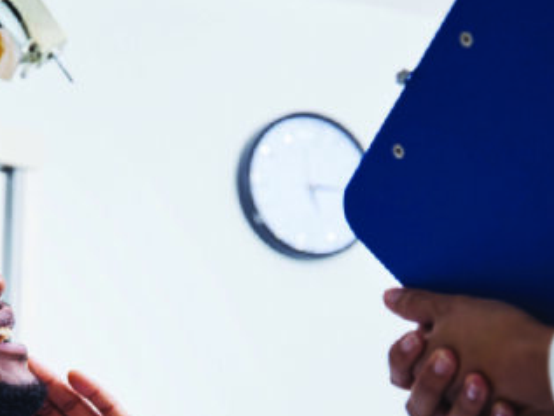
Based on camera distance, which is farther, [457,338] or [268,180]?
[268,180]

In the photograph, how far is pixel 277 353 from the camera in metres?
3.21

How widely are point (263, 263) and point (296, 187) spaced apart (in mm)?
175

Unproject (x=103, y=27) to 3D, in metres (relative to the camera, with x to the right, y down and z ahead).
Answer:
(-0.34, -0.36, 3.17)

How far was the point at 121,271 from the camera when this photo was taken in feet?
10.1

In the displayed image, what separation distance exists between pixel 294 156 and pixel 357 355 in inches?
16.9

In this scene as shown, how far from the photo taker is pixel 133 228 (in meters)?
3.11

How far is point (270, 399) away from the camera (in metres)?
3.17

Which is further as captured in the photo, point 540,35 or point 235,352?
point 235,352

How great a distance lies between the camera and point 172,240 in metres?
3.15

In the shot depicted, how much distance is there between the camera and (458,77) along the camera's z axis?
2.74ft

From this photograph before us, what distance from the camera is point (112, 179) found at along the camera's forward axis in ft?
10.2

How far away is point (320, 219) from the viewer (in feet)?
10.9

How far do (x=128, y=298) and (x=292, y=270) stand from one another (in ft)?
1.27

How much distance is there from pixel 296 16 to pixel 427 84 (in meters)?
2.60

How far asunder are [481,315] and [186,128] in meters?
2.40

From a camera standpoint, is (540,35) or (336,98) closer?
(540,35)

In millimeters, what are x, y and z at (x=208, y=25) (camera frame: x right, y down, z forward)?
(-140, -373, 3309)

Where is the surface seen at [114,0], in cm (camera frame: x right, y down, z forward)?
(-32, -41, 320)

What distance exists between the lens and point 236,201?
325cm

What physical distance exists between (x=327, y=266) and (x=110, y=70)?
0.60 m
